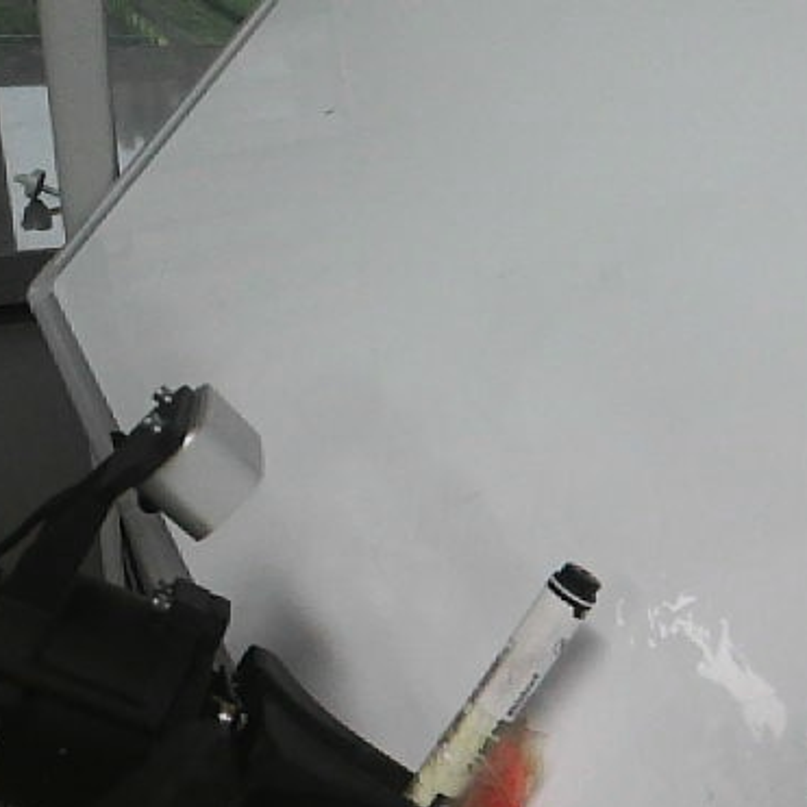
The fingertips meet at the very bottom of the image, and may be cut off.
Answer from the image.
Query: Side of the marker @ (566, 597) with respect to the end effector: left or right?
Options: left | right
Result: right
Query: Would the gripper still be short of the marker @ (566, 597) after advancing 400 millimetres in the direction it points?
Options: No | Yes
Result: No
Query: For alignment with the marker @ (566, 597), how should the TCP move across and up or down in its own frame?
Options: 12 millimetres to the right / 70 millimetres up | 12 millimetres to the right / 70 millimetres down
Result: 12 millimetres to the right / 70 millimetres down
